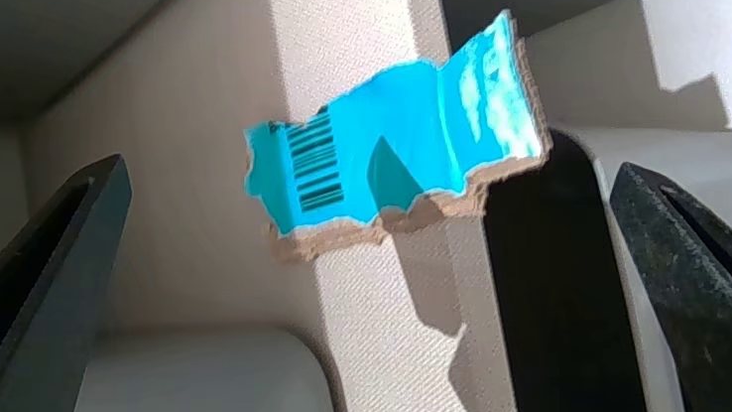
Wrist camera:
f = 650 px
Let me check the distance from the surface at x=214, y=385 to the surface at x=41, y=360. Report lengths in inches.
6.5 inches.

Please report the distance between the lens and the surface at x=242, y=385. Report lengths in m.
0.246 meters.

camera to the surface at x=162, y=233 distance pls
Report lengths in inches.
14.1 inches.

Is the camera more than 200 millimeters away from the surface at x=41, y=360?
No.

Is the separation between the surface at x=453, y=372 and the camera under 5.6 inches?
No.

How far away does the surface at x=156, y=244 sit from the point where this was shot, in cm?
36.2 centimeters.

